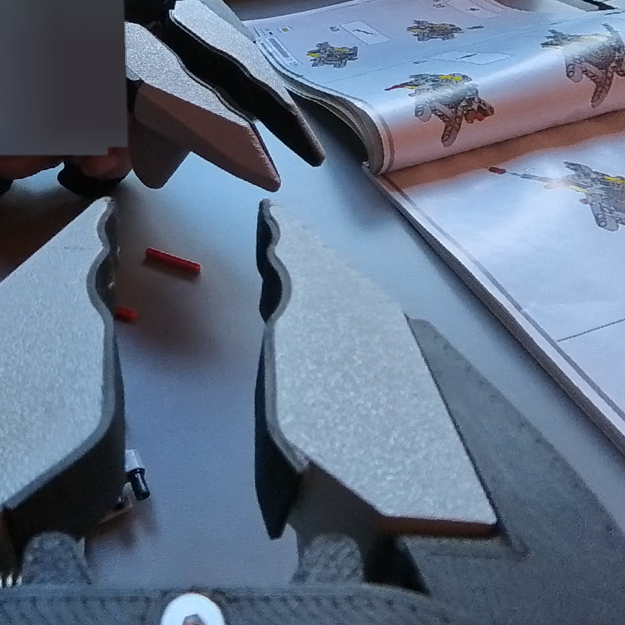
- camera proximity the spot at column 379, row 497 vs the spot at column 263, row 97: the spot at column 379, row 497
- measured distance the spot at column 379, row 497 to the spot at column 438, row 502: 0.7 centimetres
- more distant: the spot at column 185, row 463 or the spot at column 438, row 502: the spot at column 185, row 463
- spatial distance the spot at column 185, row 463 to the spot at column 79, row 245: 11.0 centimetres
